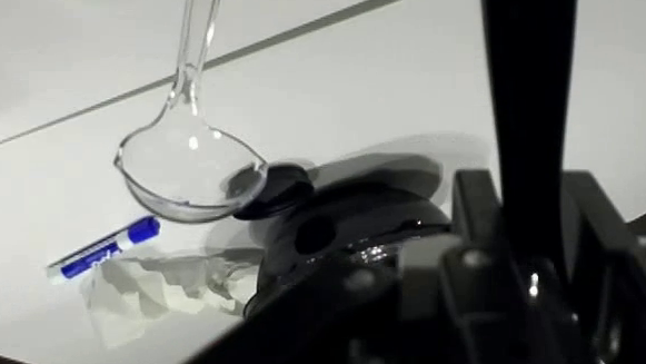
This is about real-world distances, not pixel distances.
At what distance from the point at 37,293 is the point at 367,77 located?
0.396m

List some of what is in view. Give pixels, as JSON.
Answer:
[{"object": "clear ladle", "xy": [190, 167]}]

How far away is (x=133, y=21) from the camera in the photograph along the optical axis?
0.480m

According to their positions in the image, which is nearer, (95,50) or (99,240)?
(95,50)

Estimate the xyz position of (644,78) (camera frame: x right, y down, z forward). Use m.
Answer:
(0.327, -0.105, 0.806)

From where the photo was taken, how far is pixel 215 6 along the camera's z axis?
478 millimetres

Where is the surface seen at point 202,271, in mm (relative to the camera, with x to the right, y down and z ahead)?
(-122, 90, 852)

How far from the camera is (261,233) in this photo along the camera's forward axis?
844 mm

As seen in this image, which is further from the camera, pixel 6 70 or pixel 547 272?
pixel 6 70

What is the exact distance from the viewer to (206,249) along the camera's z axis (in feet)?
2.762

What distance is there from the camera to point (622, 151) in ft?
3.279

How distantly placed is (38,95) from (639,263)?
0.456 metres

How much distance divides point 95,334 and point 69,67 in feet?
1.718

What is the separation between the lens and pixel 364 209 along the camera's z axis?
30.51 inches

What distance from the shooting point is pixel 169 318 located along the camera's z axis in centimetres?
99.0

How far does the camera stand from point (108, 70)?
51.6cm

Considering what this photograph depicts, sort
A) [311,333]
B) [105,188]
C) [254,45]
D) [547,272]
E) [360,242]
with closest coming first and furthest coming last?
1. [311,333]
2. [547,272]
3. [254,45]
4. [105,188]
5. [360,242]

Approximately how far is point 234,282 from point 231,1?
447mm
